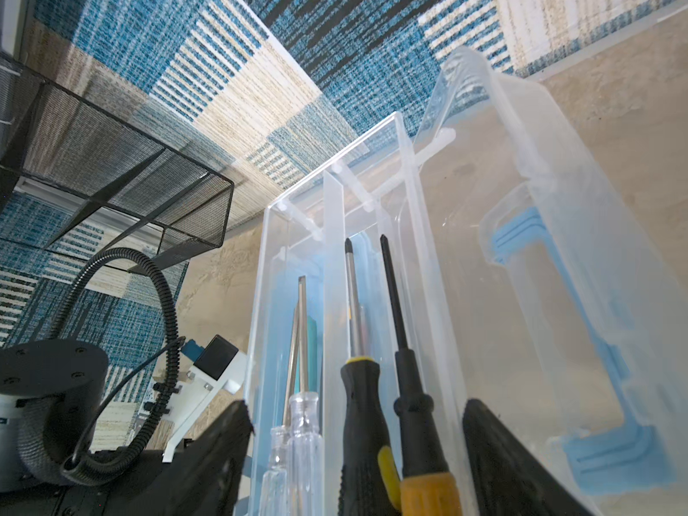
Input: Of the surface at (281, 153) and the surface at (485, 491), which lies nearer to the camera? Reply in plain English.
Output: Between the surface at (281, 153) and the surface at (485, 491), the one that comes first in depth is the surface at (485, 491).
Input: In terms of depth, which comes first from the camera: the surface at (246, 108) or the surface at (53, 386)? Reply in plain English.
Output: Of the surface at (246, 108) and the surface at (53, 386), the camera is closer to the surface at (53, 386).
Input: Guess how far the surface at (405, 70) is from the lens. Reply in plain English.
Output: The surface at (405, 70) is at a depth of 35.0 cm.
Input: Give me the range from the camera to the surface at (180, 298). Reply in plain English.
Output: The distance from the camera to the surface at (180, 298) is 74.5 cm.
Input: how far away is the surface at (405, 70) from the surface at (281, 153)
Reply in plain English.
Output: A string stretched from the surface at (281, 153) to the surface at (405, 70) would measure 23.7 cm.
